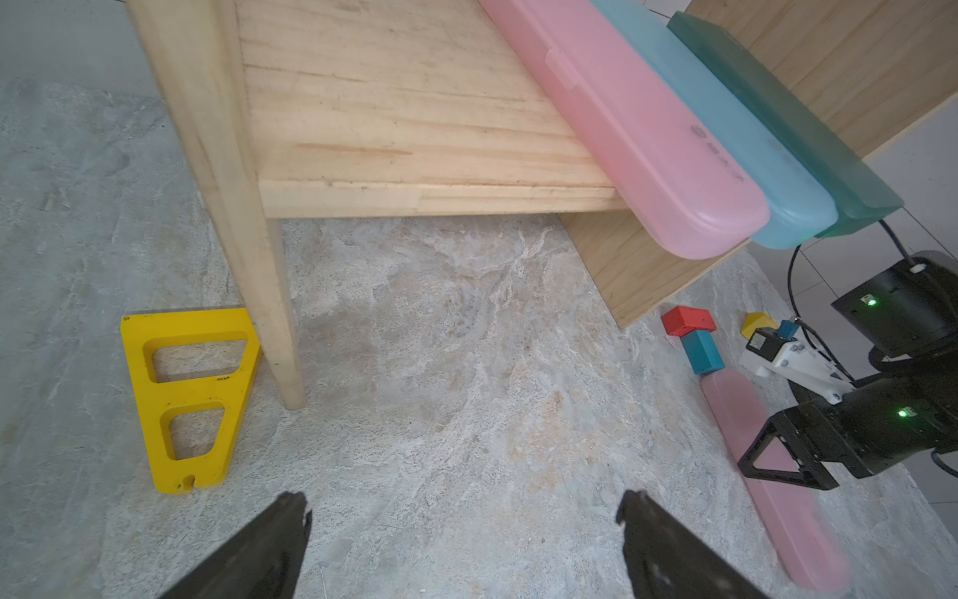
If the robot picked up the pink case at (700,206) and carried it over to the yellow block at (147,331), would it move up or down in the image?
down
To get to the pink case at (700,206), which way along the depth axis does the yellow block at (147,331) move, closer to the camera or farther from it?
closer
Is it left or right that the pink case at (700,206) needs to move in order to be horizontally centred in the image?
left
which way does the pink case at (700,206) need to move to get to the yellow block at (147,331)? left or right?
left
